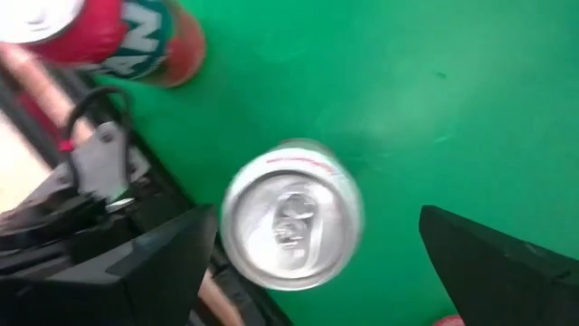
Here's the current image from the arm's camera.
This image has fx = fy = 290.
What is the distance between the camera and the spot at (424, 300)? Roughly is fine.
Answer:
0.25 m
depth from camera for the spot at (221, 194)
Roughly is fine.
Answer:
0.25 m
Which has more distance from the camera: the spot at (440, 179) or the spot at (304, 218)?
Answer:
the spot at (440, 179)
